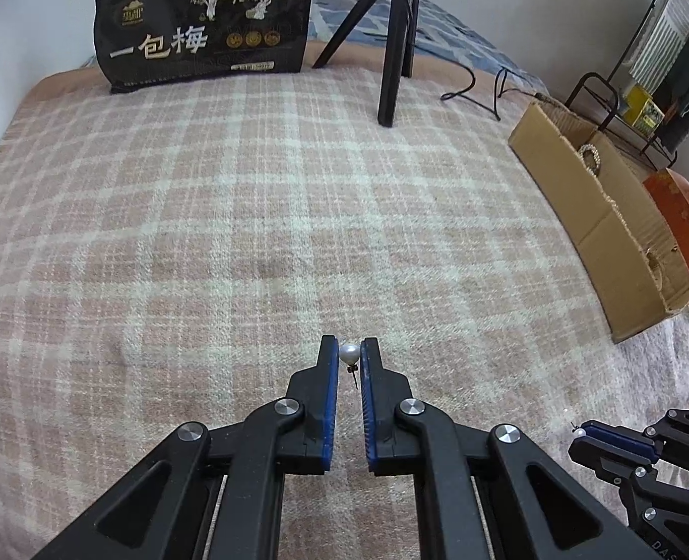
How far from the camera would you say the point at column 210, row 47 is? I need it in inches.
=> Its depth is about 9.0 in.
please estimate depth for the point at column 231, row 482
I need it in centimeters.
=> Looks like 5.3 cm.
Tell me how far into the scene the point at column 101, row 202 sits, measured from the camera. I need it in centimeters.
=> Depth: 16.5 cm.
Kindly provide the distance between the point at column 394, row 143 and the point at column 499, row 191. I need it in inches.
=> Roughly 4.0 in.
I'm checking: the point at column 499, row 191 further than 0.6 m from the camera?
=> No
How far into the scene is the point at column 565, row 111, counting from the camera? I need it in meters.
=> It's about 0.264 m away.
